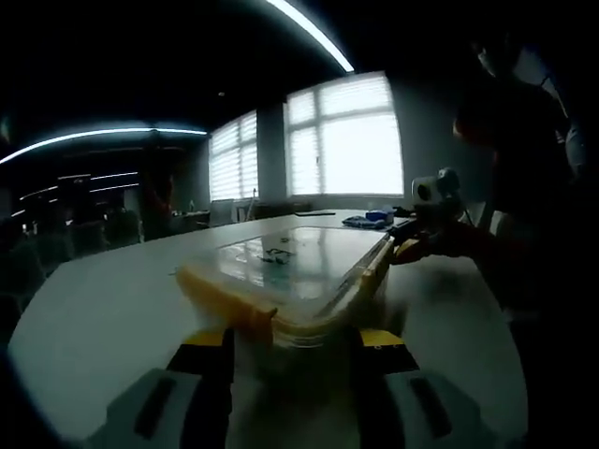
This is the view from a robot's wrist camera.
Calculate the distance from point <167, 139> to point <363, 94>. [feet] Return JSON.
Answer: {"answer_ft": 15.4}
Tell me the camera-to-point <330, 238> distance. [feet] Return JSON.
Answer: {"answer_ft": 0.9}
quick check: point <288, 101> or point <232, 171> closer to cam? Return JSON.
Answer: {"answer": "point <288, 101>"}
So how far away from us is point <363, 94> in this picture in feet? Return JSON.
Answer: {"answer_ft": 6.6}
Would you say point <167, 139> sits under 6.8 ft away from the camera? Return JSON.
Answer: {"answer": false}
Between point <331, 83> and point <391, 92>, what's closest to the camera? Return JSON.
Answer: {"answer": "point <391, 92>"}
